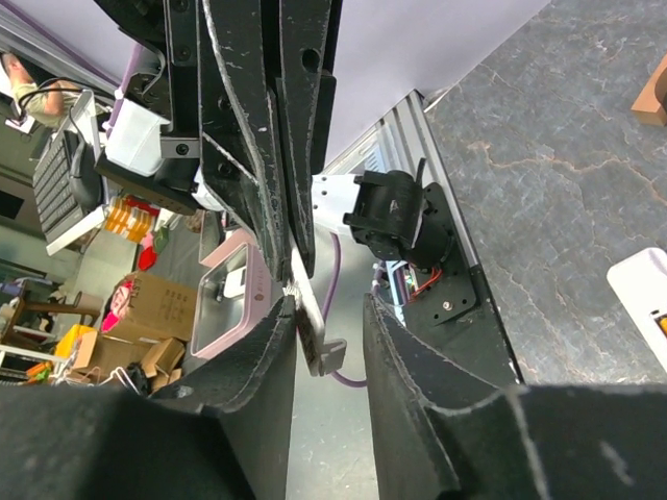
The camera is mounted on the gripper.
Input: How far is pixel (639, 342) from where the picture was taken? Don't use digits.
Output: Thirty-eight centimetres
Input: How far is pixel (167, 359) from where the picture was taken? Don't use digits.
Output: Two hundred seventy-six centimetres
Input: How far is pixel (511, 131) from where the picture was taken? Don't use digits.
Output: Fifty-six centimetres
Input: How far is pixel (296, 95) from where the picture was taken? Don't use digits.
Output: Sixteen centimetres
